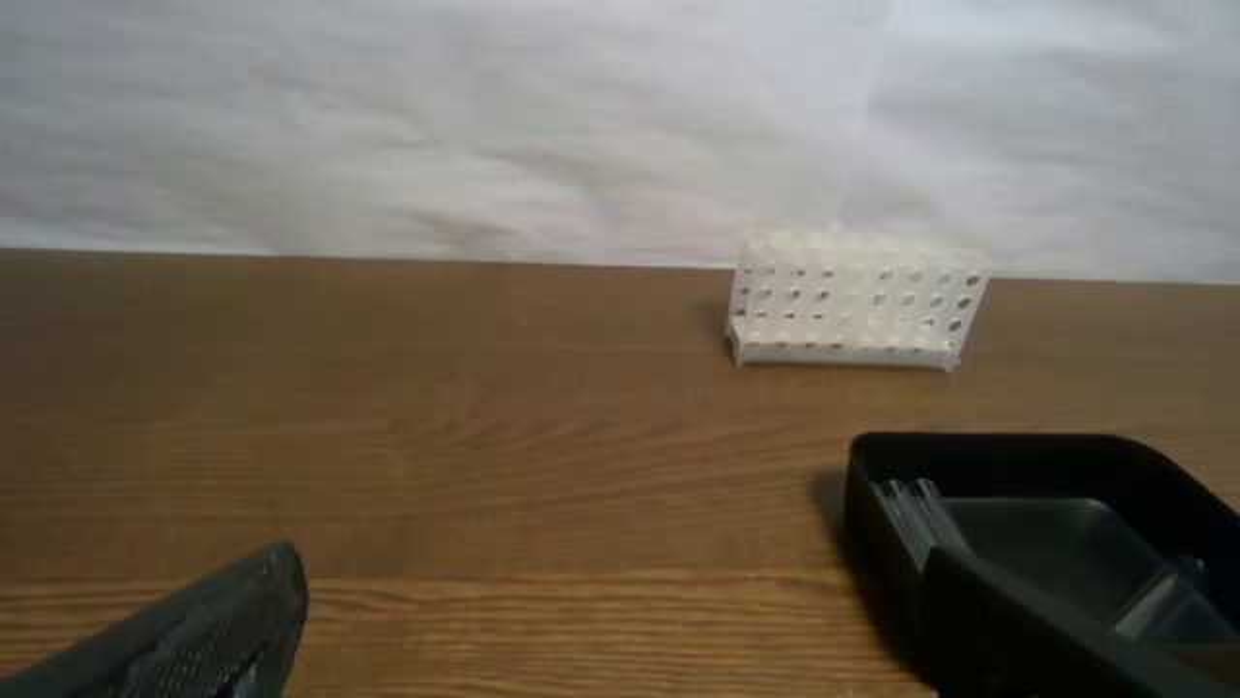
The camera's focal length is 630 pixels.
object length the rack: 18.7 cm.
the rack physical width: 10.0 cm.
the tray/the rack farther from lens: The rack.
